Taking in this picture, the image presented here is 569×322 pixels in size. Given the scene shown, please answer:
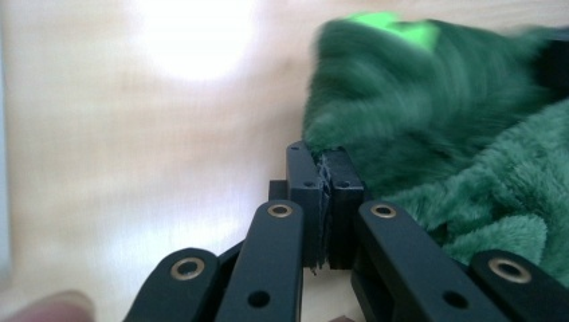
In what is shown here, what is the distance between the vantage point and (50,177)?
12.5cm

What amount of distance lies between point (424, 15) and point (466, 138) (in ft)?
0.588

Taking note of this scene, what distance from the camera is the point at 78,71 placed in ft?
0.504

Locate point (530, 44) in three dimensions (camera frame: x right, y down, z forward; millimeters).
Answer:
(109, -51, 128)

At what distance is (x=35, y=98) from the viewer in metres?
0.141

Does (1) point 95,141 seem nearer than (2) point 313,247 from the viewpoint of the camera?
No

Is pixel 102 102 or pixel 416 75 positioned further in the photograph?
pixel 102 102

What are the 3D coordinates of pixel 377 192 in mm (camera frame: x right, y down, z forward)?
(39, 13, 123)

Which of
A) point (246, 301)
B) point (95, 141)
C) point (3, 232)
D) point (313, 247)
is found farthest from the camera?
point (95, 141)

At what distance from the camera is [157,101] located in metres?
0.156

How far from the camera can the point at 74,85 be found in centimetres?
14.9

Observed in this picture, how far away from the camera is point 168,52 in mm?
173

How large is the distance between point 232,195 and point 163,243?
0.120 feet

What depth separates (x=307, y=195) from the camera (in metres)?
0.081

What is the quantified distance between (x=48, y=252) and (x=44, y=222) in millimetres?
13

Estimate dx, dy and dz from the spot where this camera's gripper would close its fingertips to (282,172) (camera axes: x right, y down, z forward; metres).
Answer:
(-0.011, 0.004, 0.040)

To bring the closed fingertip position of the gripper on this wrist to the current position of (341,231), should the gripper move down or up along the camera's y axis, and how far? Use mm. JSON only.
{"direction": "down", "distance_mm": 18}

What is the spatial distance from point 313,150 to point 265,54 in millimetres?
105

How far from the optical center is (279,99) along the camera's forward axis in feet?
0.575

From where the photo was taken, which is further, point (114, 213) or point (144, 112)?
point (144, 112)

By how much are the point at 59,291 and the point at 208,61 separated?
0.135m

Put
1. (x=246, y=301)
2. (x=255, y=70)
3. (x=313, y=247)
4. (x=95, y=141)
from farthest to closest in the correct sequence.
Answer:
(x=255, y=70), (x=95, y=141), (x=313, y=247), (x=246, y=301)

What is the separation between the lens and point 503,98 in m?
0.132

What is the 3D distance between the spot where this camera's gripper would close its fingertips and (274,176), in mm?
41

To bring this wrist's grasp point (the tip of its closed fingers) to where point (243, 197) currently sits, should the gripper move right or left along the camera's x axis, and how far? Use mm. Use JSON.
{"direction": "left", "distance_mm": 30}

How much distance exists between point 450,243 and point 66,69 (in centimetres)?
20.1

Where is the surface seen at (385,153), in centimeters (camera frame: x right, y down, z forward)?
(4.4, -0.3, 12.7)
